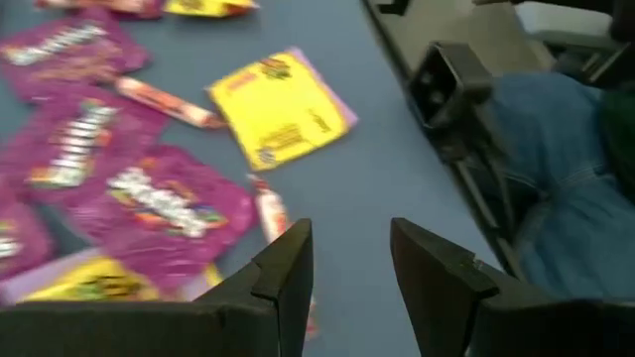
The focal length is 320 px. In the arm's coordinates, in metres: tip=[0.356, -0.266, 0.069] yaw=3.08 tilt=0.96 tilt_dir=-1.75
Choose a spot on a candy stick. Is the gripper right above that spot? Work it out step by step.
Candy stick: pixel (135, 89)
Where the gripper would land: (316, 293)
Error right in the image ≈ -0.122 m
Error up in the image ≈ 0.120 m
Image right, in the arm's axes = (cos(yaw), sin(yaw)) = (cos(3.08), sin(3.08)) = (-0.998, 0.062)
Image up, in the arm's axes = (-sin(yaw), cos(yaw)) = (-0.062, -0.998)
Move = error right · image right + error up · image up = -0.122 · (-0.998, 0.062) + 0.120 · (-0.062, -0.998) = (0.114, -0.127) m
Target = tip + move = (0.356, -0.266) + (0.114, -0.127) = (0.470, -0.393) m
Length of the move = √(0.114² + (-0.127)²) = 0.171 m
Lined up (within 0.02 m)? 0.171 ≥ 0.02, so no
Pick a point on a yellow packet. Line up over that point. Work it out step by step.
Yellow packet: pixel (288, 115)
Where the gripper would land: (316, 293)
Error right in the image ≈ -0.022 m
Error up in the image ≈ 0.112 m
Image right, in the arm's axes = (cos(yaw), sin(yaw)) = (cos(3.08), sin(3.08)) = (-0.998, 0.062)
Image up, in the arm's axes = (-sin(yaw), cos(yaw)) = (-0.062, -0.998)
Move = error right · image right + error up · image up = -0.022 · (-0.998, 0.062) + 0.112 · (-0.062, -0.998) = (0.015, -0.113) m
Target = tip + move = (0.356, -0.266) + (0.015, -0.113) = (0.371, -0.379) m
Length of the move = √(0.015² + (-0.113)²) = 0.114 m
Lined up to begin with (within 0.02 m)? 0.114 ≥ 0.02, so no
